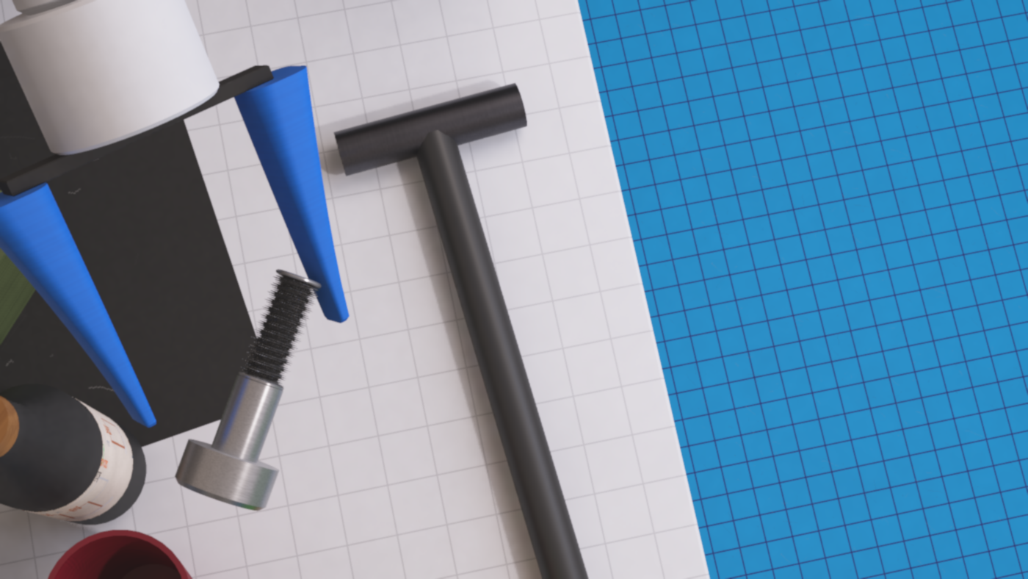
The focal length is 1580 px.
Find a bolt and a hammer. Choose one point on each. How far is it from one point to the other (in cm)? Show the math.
Bolt: at (250, 408), depth ≈ 62.2 cm
Hammer: at (479, 293), depth ≈ 89.6 cm
Difference in the image plane ≈ 9.5 cm
Depth difference = 89.6 - 62.2 = 27.4 cm
Total distance = √(difference in the image plane² + depth difference²) = √(9.5² + 27.4²) = 29.0 cm
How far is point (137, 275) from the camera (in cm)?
91.6
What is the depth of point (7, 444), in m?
0.675
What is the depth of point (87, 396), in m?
0.901
